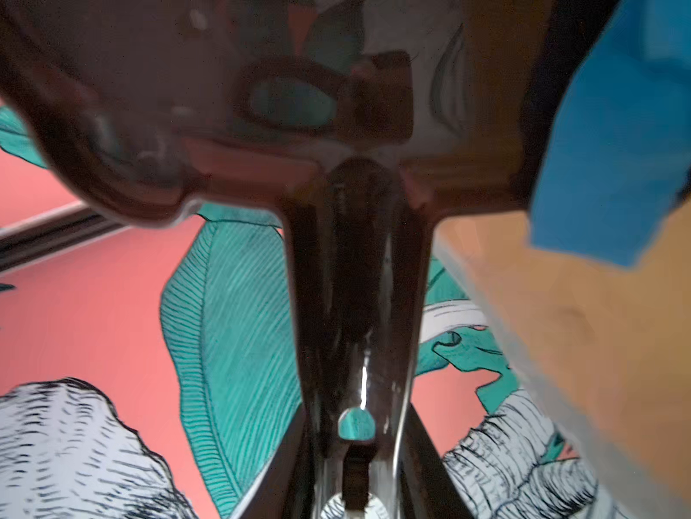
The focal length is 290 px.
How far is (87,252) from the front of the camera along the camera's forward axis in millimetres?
416

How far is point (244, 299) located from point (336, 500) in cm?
37.0

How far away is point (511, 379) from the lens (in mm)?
394

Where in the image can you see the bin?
[622,358]

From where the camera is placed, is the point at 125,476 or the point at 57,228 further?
the point at 57,228

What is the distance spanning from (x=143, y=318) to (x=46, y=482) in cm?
19.3

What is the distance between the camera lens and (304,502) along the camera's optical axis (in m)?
0.063

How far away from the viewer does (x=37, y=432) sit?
0.371 metres

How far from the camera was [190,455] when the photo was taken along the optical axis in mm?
370

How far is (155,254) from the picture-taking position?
417 millimetres

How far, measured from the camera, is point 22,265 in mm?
409

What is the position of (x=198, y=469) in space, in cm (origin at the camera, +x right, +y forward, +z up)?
(-17.8, 36.7, -23.8)

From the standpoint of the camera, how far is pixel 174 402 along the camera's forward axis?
38.1cm

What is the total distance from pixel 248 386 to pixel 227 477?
9.8cm

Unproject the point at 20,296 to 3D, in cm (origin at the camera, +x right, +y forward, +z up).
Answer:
(-43.0, 40.3, -4.5)

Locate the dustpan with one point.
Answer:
(219,112)

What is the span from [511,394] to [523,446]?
0.203ft
